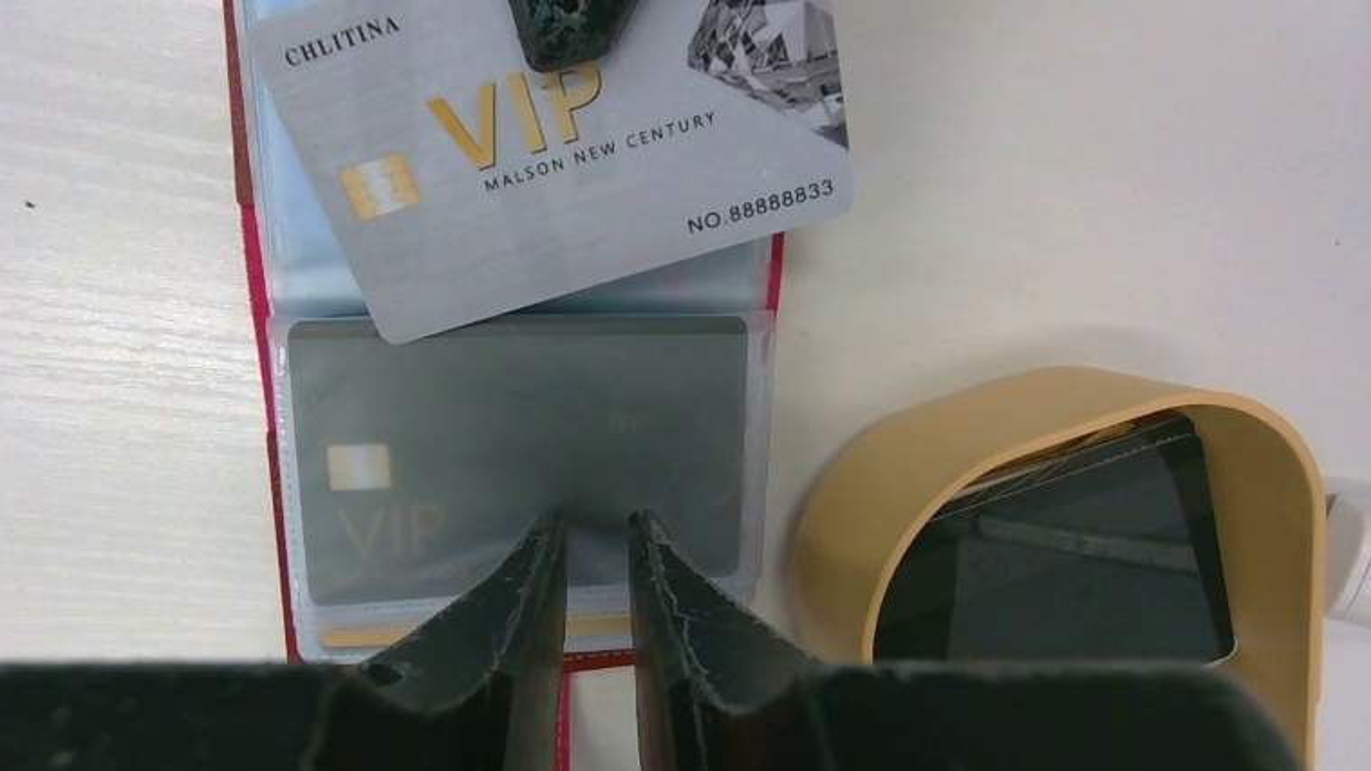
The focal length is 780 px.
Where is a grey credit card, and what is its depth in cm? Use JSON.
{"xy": [524, 416], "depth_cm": 14.6}
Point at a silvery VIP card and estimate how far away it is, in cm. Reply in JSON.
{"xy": [519, 185], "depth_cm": 13.0}
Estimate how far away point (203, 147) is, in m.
0.142
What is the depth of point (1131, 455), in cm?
16.7
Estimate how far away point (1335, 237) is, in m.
0.190
